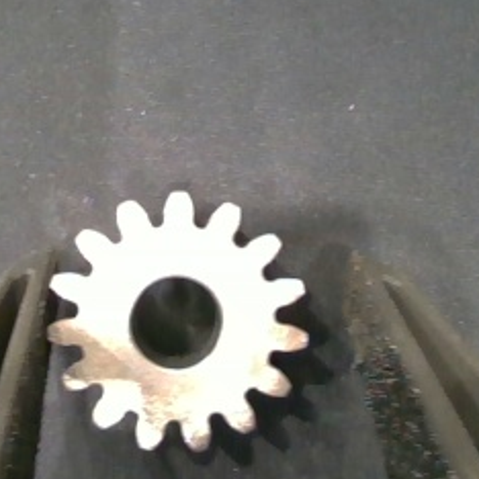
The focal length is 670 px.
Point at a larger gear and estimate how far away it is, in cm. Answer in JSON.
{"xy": [183, 385], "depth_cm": 10.8}
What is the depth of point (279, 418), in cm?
13.6
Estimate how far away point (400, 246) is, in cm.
13.4
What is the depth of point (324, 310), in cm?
13.5
